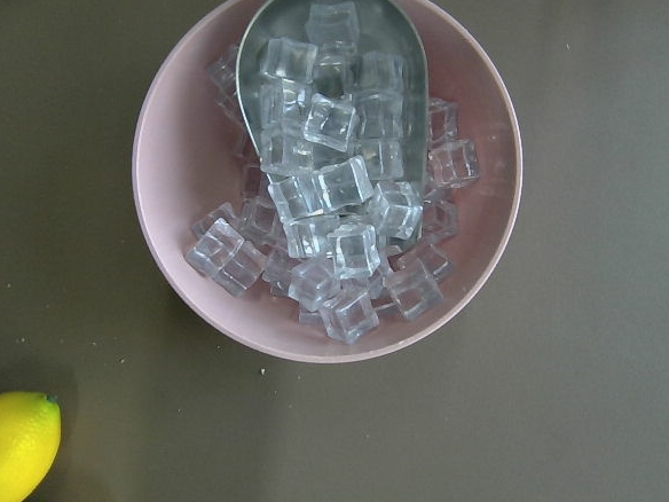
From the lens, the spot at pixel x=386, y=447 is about fourteen inches away.
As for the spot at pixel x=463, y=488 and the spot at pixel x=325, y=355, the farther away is the spot at pixel x=463, y=488.
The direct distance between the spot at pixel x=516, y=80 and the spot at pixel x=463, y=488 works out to eleven inches.
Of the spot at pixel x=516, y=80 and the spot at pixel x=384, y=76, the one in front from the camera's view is the spot at pixel x=384, y=76.
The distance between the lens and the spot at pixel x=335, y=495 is fourteen inches.
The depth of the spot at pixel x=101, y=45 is fifteen inches.
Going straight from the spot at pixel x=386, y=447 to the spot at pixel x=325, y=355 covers five inches.
